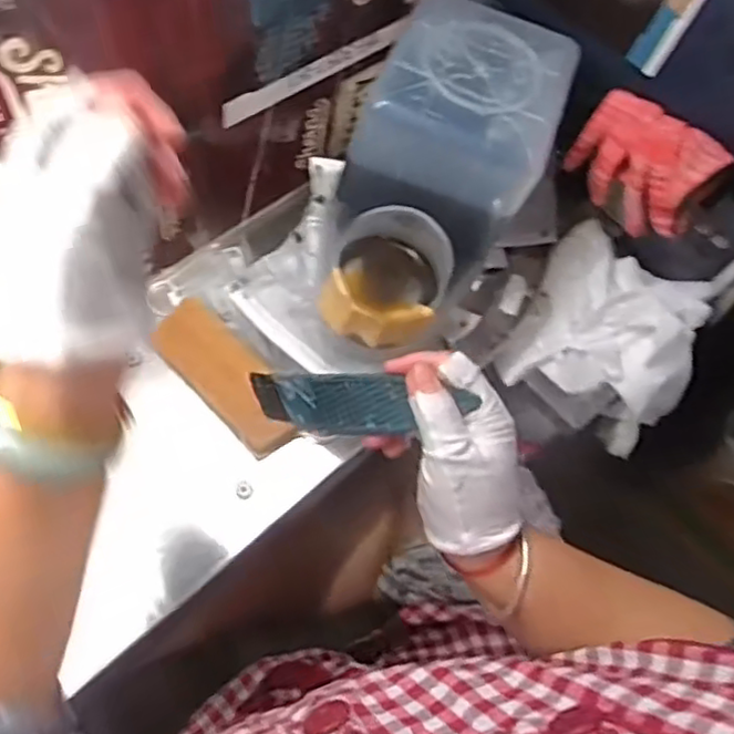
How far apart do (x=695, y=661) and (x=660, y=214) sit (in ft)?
1.05

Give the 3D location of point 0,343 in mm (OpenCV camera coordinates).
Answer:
(-142, -9, 258)

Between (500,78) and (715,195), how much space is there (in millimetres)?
194

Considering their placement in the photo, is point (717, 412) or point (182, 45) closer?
point (182, 45)

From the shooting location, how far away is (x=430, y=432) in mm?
404

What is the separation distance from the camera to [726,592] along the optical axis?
121.3 cm

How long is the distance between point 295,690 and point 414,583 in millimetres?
133

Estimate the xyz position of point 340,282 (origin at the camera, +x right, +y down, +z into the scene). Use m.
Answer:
(-0.021, -0.064, 0.516)

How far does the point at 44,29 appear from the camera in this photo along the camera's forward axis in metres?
0.36

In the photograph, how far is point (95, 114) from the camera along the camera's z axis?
251 millimetres

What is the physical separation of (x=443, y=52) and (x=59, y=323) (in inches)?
14.44

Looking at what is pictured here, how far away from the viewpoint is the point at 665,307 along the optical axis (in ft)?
2.10

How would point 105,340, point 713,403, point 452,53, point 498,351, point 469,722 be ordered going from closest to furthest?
point 105,340 < point 469,722 < point 452,53 < point 498,351 < point 713,403

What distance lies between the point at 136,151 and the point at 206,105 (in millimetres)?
267

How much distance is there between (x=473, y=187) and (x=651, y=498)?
34.46 inches

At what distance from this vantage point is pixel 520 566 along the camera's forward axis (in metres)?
0.44

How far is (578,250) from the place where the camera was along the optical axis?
634 millimetres

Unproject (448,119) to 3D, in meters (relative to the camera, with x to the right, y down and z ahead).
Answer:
(0.055, -0.173, 0.476)

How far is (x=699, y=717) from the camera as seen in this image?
0.33 meters

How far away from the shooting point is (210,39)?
45.0 cm

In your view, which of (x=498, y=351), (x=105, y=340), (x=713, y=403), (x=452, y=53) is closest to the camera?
(x=105, y=340)

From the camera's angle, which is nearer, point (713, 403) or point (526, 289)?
point (526, 289)

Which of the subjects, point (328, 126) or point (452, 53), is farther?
point (328, 126)
